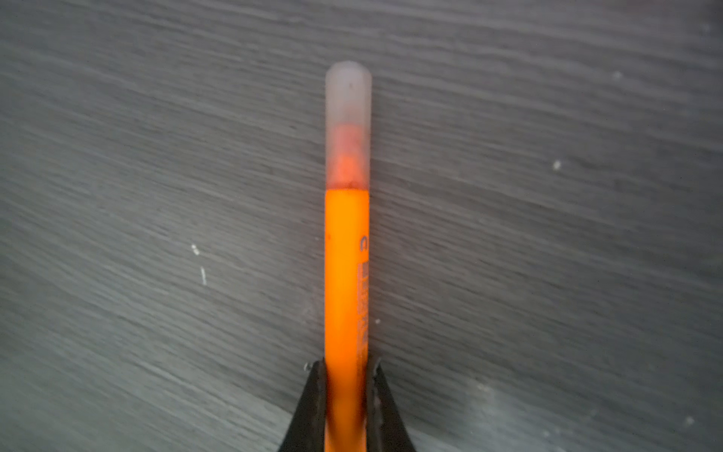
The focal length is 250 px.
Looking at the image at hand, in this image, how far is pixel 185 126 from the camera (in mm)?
104

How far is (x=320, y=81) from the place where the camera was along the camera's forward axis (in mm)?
92

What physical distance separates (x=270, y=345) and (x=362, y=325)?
0.147ft

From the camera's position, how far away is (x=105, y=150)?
0.113 m

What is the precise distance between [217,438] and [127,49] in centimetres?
16.2

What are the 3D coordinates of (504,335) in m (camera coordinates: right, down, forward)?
(0.053, 0.034, 0.086)

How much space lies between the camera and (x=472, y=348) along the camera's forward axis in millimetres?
89

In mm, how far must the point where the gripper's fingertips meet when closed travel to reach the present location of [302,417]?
31

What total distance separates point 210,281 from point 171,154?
5.2 centimetres

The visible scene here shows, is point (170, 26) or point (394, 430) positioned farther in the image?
point (170, 26)

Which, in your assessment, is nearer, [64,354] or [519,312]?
[519,312]

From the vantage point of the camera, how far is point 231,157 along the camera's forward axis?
101 millimetres

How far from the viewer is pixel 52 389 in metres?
0.131

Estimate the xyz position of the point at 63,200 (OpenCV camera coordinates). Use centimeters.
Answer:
(-13.5, -1.2, 11.9)

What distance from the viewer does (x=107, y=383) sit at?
0.123 m

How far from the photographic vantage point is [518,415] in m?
0.087

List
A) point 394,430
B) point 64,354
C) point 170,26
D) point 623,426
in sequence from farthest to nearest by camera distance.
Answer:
1. point 64,354
2. point 170,26
3. point 623,426
4. point 394,430

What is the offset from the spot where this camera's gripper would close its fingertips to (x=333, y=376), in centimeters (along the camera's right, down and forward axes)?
(-0.4, -0.6, -1.3)

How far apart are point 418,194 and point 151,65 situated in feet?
0.391

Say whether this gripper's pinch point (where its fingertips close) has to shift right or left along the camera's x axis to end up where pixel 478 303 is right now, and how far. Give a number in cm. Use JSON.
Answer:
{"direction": "right", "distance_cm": 4.6}

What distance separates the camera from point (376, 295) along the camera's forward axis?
94 millimetres

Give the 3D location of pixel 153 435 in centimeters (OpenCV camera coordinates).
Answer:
(-9.2, 9.2, 12.0)

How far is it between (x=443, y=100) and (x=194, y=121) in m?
0.096

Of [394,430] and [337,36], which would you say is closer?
[394,430]

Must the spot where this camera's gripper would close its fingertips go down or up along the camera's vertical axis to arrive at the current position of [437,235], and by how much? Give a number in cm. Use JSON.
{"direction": "up", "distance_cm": 4.8}

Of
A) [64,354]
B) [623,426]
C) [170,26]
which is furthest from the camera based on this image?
[64,354]
